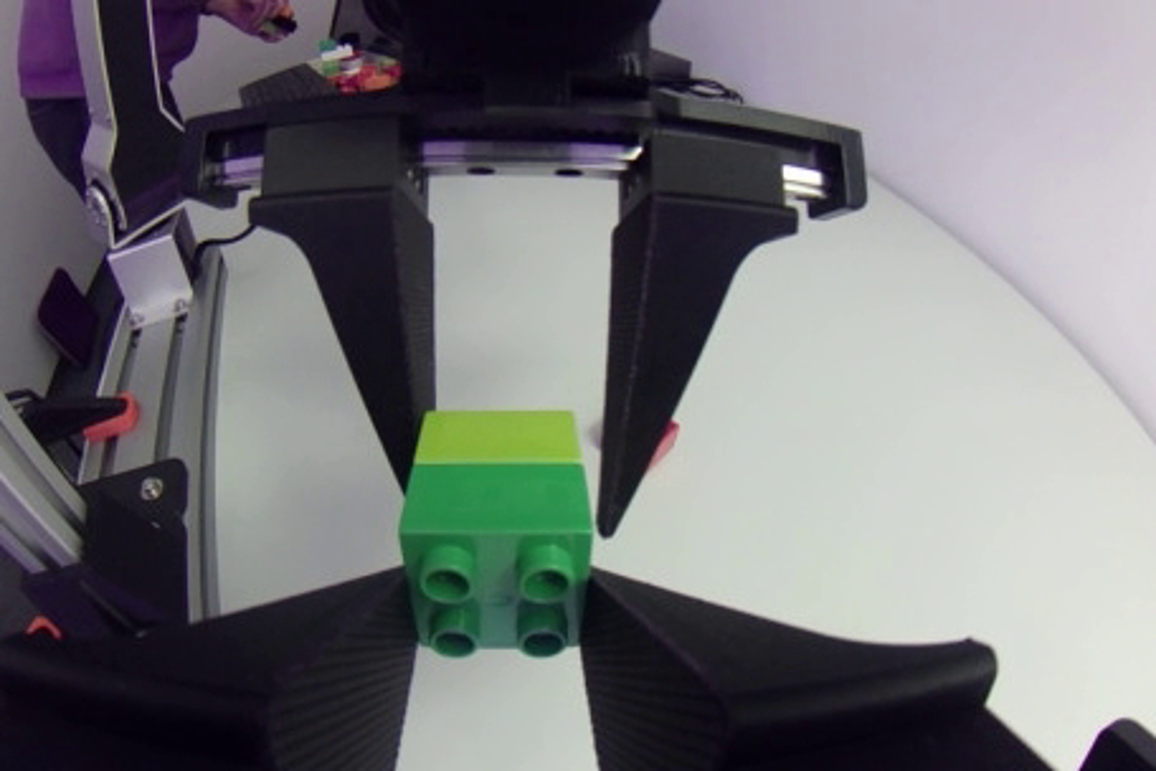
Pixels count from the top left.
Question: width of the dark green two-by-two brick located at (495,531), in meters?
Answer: About 0.033 meters.

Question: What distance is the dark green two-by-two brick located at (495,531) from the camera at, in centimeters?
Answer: About 9.9 centimeters.

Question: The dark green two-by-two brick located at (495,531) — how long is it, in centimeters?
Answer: About 5.0 centimeters.

